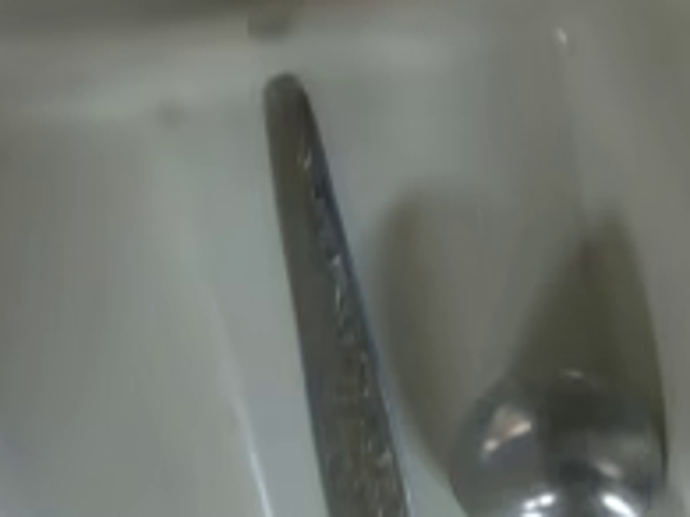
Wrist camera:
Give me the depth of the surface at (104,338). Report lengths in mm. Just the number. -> 161
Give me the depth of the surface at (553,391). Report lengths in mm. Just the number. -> 152
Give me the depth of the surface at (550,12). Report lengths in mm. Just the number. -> 140
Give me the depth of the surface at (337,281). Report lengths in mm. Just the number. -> 150
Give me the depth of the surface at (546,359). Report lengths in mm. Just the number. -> 153
